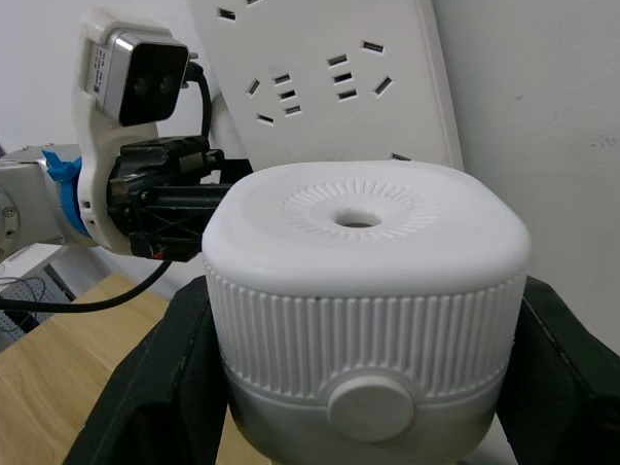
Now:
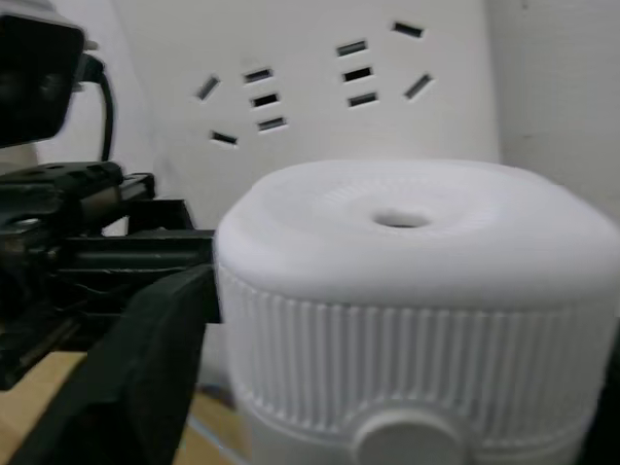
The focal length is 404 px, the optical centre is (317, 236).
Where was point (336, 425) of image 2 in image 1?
moved
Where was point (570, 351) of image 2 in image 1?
moved
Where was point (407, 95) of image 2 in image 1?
[376, 91]
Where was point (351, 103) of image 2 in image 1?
[340, 96]
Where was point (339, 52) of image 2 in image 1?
[330, 63]
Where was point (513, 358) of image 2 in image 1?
moved
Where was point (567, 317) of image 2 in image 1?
moved
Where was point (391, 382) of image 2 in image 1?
moved
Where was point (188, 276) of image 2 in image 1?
on the gripper
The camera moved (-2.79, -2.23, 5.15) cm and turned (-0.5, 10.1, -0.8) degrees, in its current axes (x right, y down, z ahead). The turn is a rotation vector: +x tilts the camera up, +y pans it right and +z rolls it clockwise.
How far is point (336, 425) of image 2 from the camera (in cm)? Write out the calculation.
In image 1: it moved, so can't triangulate
Depth ≈ 6.3 cm
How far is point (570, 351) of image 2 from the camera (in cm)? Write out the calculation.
In image 1: it moved, so can't triangulate
Depth ≈ 6.2 cm
